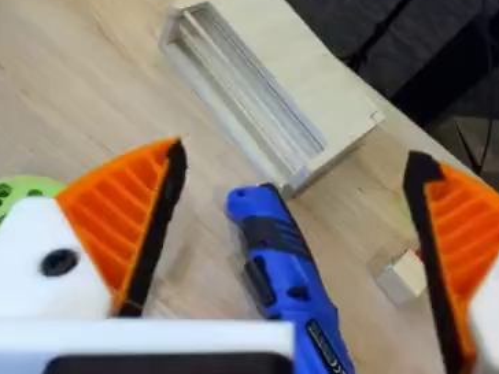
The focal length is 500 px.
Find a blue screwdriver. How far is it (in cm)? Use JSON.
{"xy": [278, 262], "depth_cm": 35.7}
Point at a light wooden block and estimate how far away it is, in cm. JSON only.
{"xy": [272, 77], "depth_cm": 42.1}
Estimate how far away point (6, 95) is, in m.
0.374
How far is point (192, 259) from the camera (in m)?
0.369
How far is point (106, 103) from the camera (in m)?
0.405
